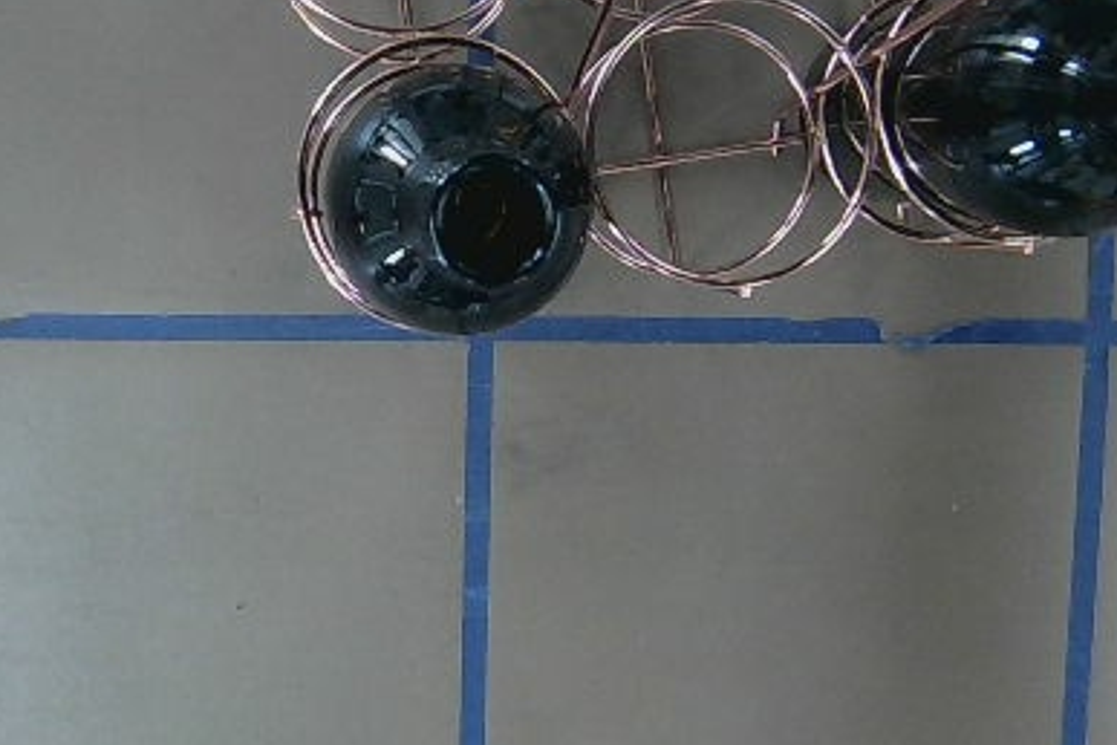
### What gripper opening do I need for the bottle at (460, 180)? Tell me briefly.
The true width of the bottle at (460, 180) is 68 millimeters.

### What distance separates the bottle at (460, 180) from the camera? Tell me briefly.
The distance between the lens and the bottle at (460, 180) is 252 millimeters.

